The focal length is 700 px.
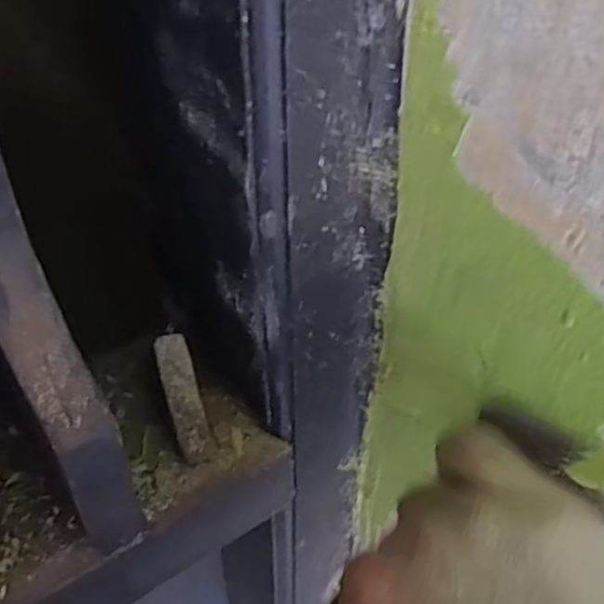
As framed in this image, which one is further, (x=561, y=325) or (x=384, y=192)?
(x=384, y=192)

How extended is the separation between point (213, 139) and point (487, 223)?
0.290 ft

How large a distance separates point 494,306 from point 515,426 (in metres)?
0.04

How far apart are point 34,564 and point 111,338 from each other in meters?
0.12

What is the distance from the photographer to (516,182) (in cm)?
20.4

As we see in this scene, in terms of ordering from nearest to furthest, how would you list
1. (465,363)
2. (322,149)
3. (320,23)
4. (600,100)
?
(600,100) → (320,23) → (322,149) → (465,363)

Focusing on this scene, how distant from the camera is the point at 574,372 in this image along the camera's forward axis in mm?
211

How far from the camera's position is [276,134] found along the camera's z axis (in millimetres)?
214

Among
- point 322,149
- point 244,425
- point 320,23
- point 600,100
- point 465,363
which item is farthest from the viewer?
point 244,425

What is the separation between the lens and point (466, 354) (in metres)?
0.25

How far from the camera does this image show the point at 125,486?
24.7 cm

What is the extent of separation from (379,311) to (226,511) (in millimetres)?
109

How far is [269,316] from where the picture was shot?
0.26m

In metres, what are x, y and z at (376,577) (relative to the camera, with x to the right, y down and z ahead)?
(0.022, 0.083, 0.205)

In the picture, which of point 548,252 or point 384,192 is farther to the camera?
point 384,192

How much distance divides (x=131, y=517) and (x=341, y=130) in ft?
0.52

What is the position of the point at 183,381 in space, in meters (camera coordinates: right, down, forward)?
(-0.049, 0.033, 0.280)

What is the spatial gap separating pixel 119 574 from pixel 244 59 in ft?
0.65

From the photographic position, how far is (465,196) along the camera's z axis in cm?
22.1

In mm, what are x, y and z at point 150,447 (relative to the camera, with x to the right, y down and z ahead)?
(-64, 62, 287)

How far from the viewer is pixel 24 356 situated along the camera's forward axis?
0.22 m

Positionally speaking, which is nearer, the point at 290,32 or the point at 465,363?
the point at 290,32

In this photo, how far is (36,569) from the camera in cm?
24.7
